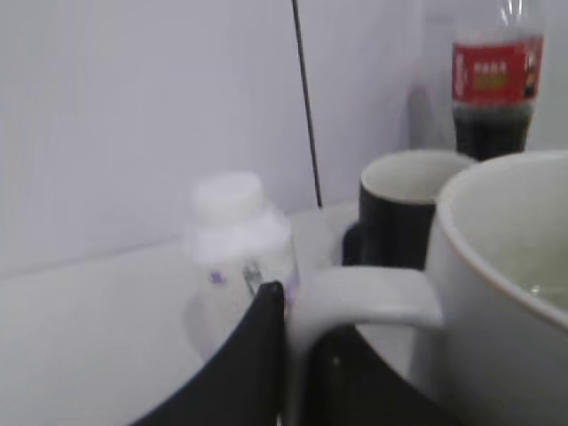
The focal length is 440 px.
What's the depth to the spot at pixel (130,264)?
Answer:
16.0 inches.
Is the spot at pixel (360,264) set back farther from the camera than the spot at pixel (547,178)?
Answer:
Yep.
What distance separates the spot at pixel (360,264) from the spot at pixel (496,390)?
Answer:
7.5 inches.
Okay, the spot at pixel (517,206) versus the spot at pixel (362,373): which one's closer to the camera?
Answer:
The spot at pixel (362,373).
How far is the spot at pixel (496,390) from me, looking through this camera?
Answer:
3.0 inches.
Along the viewing direction, how far away is the spot at pixel (119,330)?
Answer:
12.8 inches.
How far does the spot at pixel (130,264) sit from the spot at pixel (547,178)?
Answer:
14.3 inches.
